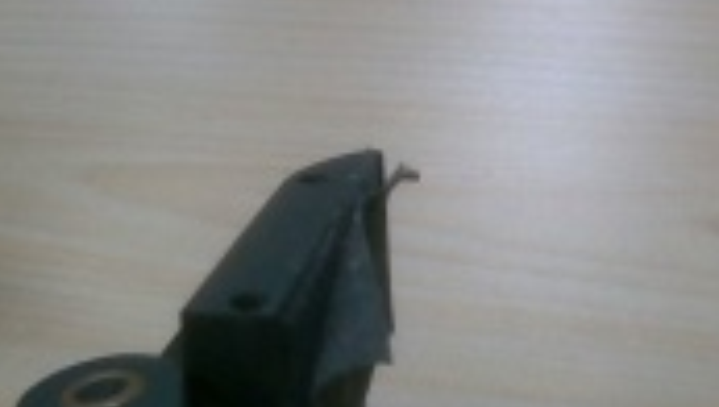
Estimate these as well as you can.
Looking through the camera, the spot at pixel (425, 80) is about 26 cm away.
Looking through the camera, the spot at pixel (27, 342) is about 20 cm away.
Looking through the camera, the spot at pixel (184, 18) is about 31 cm away.
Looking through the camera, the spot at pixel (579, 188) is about 22 cm away.
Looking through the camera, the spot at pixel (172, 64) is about 29 cm away.
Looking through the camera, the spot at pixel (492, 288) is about 19 cm away.
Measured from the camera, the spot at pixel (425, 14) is 30 cm away.
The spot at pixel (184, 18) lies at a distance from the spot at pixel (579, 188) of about 16 cm.
